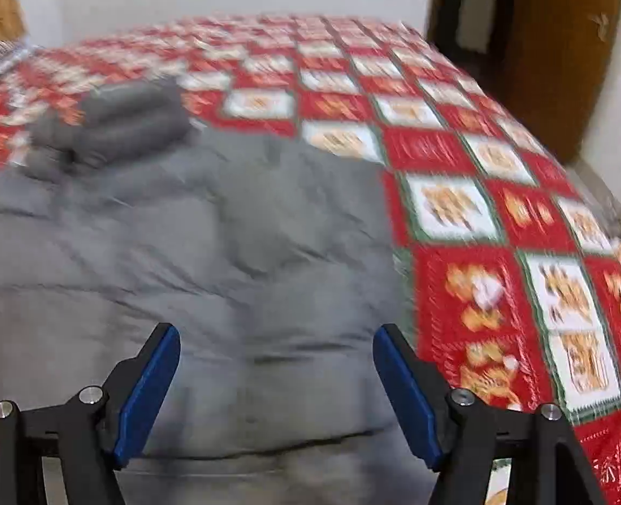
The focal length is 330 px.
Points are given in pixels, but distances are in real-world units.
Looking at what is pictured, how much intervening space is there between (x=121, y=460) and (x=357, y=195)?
0.604ft

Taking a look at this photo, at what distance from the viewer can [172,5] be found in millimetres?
1484

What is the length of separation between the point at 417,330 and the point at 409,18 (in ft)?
7.056

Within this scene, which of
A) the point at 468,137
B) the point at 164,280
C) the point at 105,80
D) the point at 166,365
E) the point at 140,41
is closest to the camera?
the point at 166,365

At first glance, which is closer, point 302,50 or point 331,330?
point 331,330

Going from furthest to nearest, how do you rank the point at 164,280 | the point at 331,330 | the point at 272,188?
1. the point at 272,188
2. the point at 164,280
3. the point at 331,330

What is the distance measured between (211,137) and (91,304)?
0.586ft

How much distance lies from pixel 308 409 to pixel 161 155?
0.234 metres

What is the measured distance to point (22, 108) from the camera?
437mm

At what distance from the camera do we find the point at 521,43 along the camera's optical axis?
1707mm

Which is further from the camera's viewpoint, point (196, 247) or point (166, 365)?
point (196, 247)

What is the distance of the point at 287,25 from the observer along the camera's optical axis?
0.804 m

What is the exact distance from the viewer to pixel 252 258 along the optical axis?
17.9 cm

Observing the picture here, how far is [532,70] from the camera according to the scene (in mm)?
1700

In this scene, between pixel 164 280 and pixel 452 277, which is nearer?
pixel 164 280

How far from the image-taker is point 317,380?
13.8cm

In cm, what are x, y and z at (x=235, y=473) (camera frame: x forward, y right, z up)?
(11.0, -2.8, -9.0)

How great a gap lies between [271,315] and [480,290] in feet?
0.491

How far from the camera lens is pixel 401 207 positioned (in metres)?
0.267

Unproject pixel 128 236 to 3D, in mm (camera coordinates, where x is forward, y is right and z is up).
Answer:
(198, -121, 10)

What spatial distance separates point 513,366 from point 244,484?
0.169 metres

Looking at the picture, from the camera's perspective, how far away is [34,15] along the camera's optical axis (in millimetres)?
1074

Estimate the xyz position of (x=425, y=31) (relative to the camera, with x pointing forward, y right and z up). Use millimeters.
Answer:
(1692, 781, 1390)
